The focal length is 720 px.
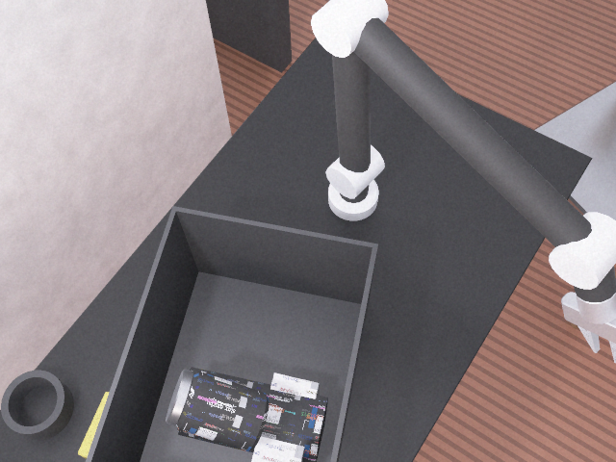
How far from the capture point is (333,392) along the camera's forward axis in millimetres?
1124

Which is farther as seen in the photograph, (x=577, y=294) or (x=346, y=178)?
(x=346, y=178)

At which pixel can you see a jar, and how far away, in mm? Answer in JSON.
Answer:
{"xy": [218, 410], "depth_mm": 925}

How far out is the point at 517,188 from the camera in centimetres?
89.4

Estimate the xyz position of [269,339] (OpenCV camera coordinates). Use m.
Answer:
(-0.064, 0.176, 1.164)

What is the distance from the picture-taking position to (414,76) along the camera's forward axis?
34.88 inches

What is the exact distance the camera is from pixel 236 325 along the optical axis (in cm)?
117.6

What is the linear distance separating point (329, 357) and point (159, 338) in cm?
27.5

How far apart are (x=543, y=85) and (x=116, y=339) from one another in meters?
1.886

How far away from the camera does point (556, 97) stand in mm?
2496

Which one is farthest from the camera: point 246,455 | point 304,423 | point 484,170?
point 246,455

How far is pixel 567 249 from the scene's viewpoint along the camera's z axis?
892mm

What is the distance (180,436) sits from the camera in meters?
1.095

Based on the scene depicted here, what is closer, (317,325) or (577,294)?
(577,294)

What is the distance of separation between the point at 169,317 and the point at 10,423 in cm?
28.7

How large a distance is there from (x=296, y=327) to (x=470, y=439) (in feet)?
3.329

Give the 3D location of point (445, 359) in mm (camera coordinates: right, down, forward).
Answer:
(217, 203, 1149)

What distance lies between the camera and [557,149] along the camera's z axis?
1324mm
